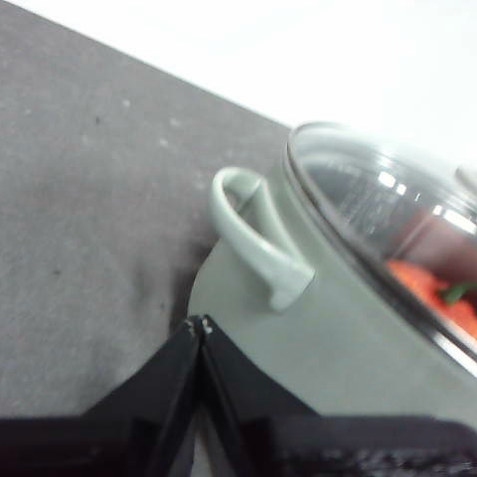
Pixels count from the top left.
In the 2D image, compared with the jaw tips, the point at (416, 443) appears lower.
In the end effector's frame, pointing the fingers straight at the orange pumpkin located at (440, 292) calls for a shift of 6.1 in to the right and 2.5 in down.
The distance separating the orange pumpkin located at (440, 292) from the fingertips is 8.7 in.
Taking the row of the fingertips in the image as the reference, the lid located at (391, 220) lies above it.
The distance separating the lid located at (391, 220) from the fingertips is 9.7 in.
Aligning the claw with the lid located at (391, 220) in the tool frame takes 5.5 in to the right and 1.2 in down.
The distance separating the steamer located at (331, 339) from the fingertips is 2.6 in.
